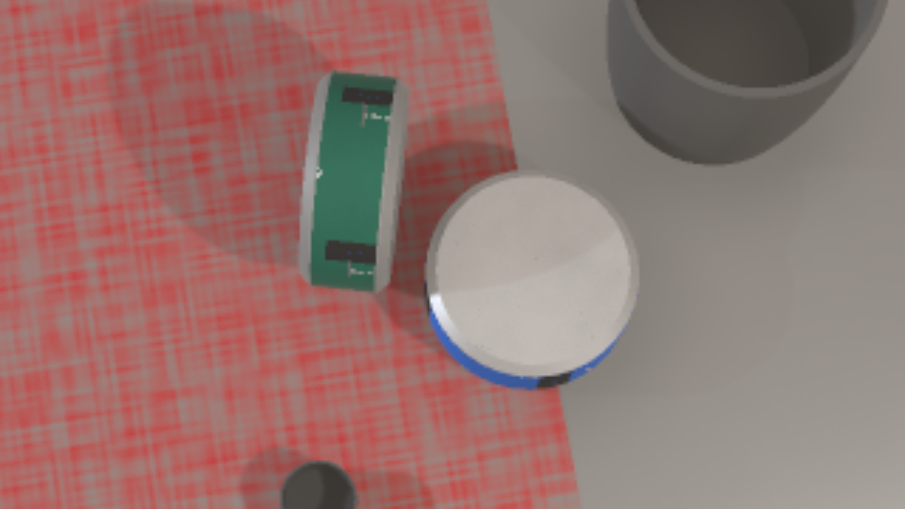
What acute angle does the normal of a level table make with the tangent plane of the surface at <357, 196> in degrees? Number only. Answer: 67
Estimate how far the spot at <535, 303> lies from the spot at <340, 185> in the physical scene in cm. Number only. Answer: 9.6
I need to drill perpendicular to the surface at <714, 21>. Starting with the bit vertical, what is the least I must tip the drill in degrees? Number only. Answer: 0
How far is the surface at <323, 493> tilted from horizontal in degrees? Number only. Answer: 0
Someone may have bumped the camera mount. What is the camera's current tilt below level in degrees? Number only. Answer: 75
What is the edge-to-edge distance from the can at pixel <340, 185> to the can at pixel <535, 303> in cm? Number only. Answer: 1.4
